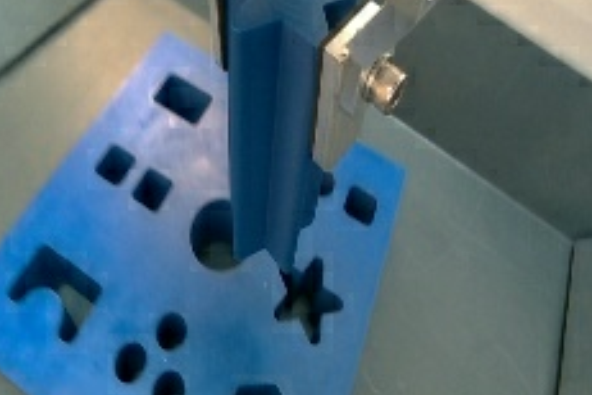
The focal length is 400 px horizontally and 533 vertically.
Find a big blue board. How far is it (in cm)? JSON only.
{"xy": [119, 301], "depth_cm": 24.8}
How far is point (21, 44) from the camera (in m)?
0.389
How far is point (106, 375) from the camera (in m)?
0.229
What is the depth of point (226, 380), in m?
0.235
